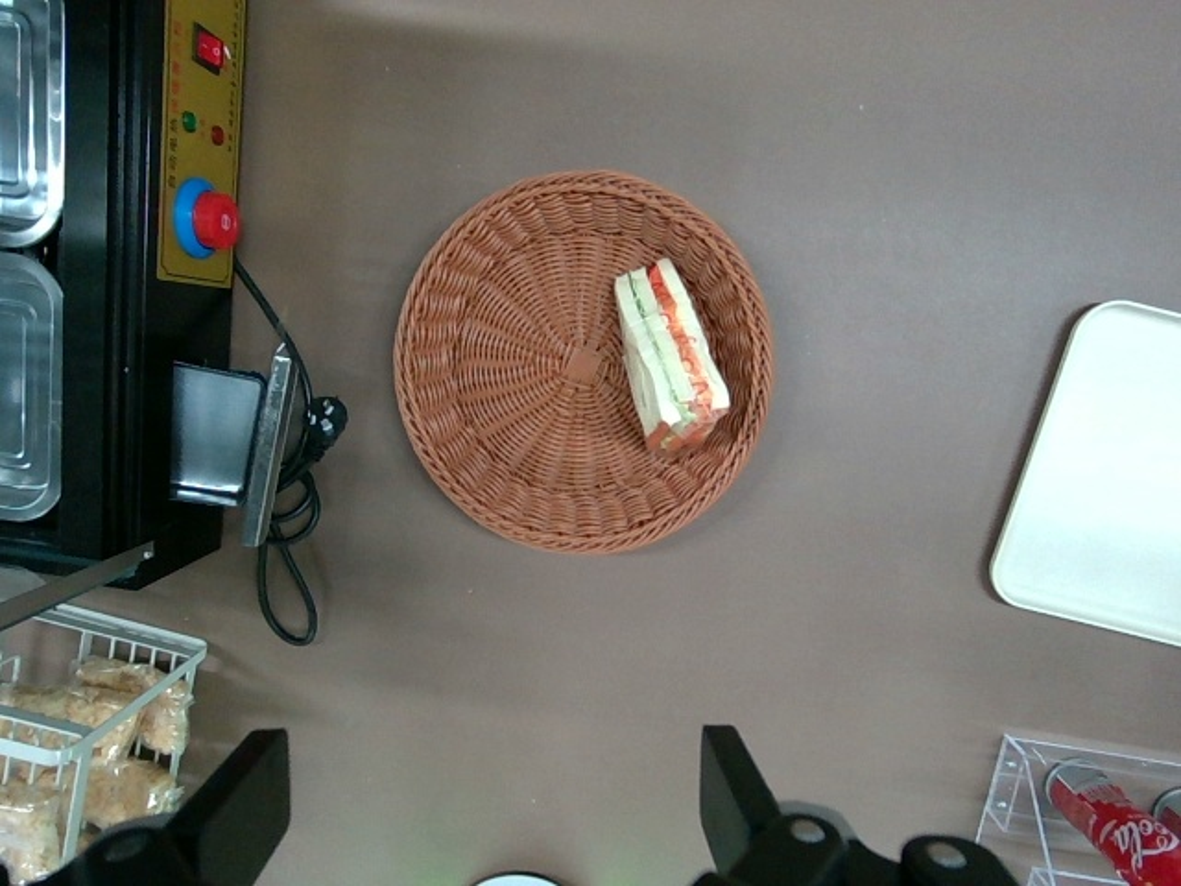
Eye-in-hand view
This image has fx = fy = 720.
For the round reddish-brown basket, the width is 28.9 centimetres.
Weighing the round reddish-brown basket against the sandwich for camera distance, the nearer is the sandwich.
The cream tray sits 59.3 centimetres from the camera.
